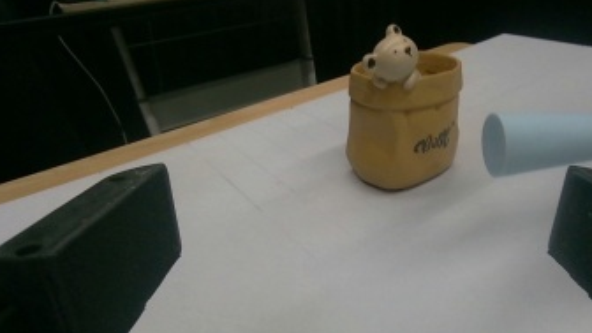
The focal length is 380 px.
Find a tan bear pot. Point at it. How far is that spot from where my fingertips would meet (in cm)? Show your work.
Where the fingertips would meet: pixel (363, 186), depth ≈ 10.8 cm
Tan bear pot: pixel (404, 127), depth ≈ 24.5 cm
Forward = object depth - fingertip depth = 24.5 - 10.8 = 13.7 cm
Right of the fingertips ≈ 3.2 cm
Down from the fingertips ≈ -4.4 cm
Straight-line distance = √(forward² + right² + down²) = √(13.7² + 3.2² + (-4.4)²) = 14.7 cm
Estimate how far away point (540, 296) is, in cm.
18.7
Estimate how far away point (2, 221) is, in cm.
28.1
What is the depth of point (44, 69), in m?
1.244
